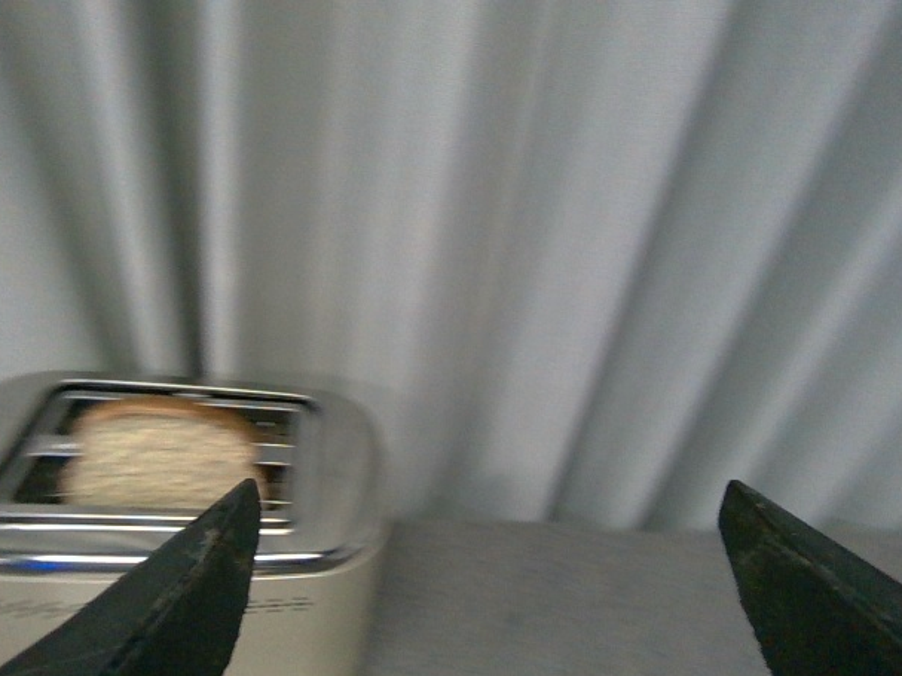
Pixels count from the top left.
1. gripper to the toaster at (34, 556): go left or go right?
left
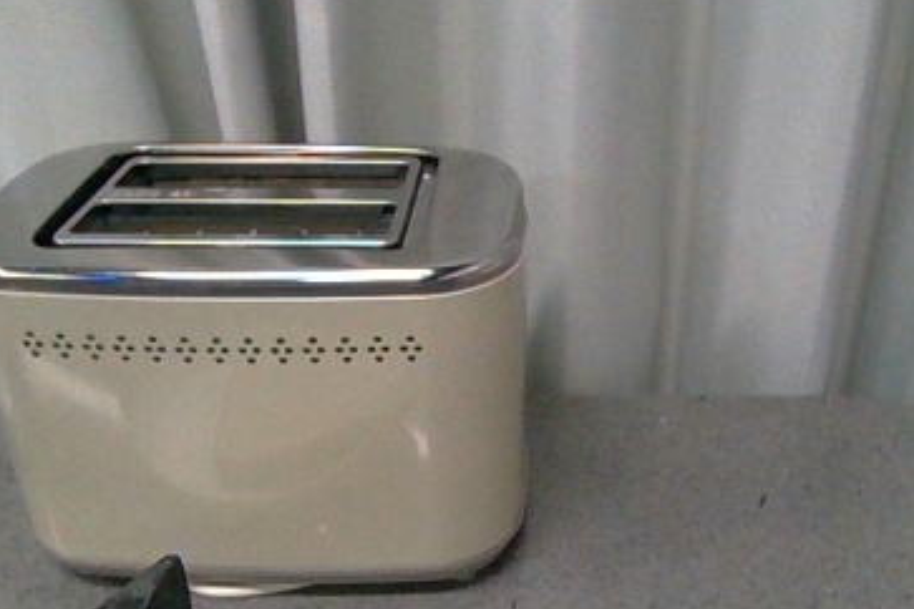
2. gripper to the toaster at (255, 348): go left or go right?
left
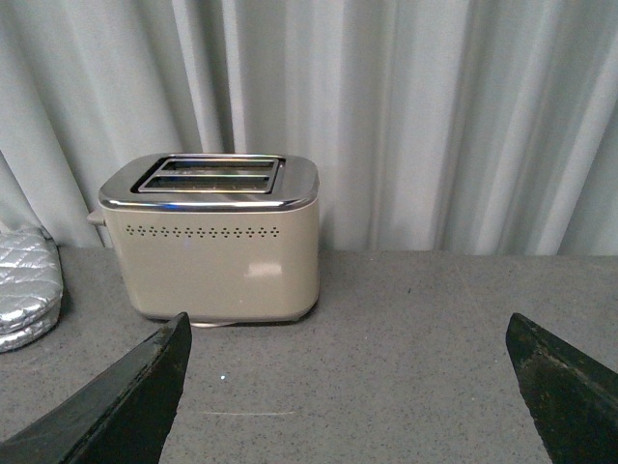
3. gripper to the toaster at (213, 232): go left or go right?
left
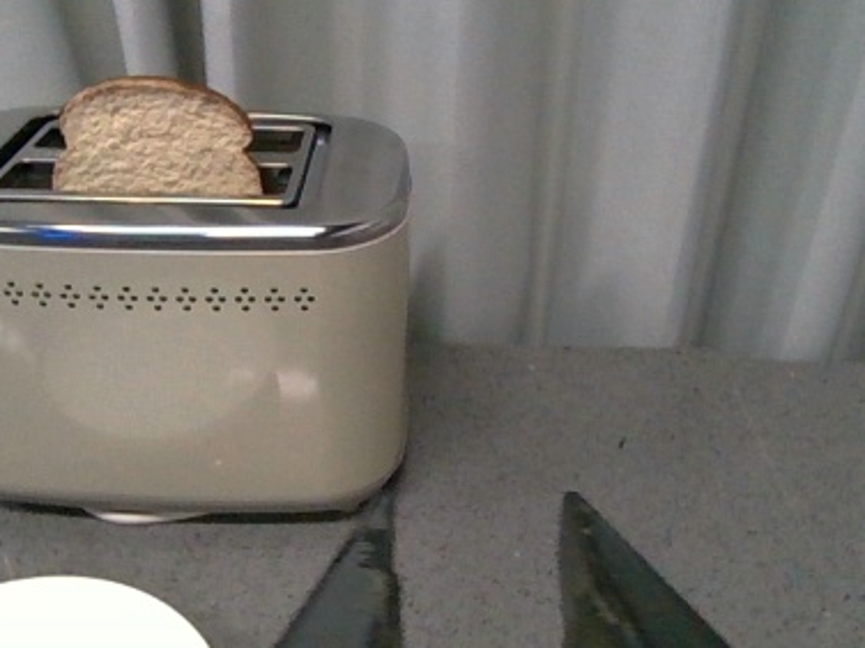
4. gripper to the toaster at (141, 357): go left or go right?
left
